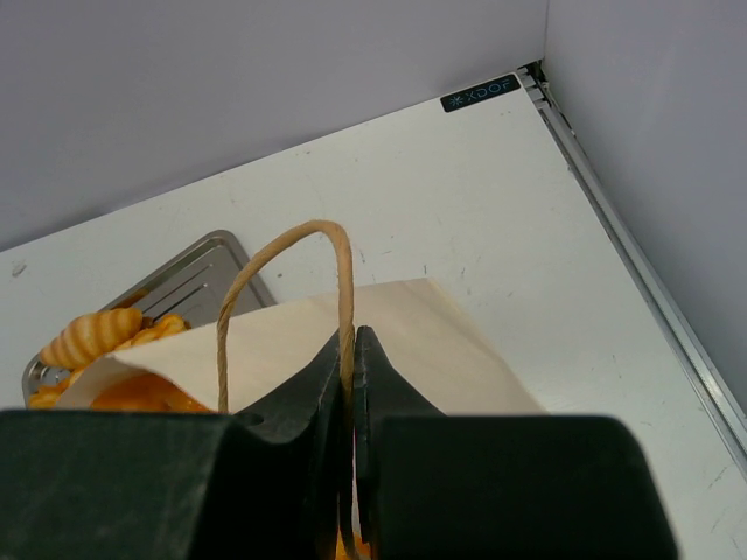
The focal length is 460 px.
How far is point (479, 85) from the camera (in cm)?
66.0
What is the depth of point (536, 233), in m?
0.537
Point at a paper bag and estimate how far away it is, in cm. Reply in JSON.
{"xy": [432, 343], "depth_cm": 50.7}
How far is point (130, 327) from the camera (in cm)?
59.2
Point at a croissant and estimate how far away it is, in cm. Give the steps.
Position in the image: (91, 335)
Opposite edges: (44, 363), (137, 309)
Apparent size = sqrt((137 - 44)^2 + (363 - 309)^2) = 108 px
Physical size ≈ 13.8 cm
Depth = focal length * physical size / apparent size = 460 * 13.8 / 108 = 58.8 cm
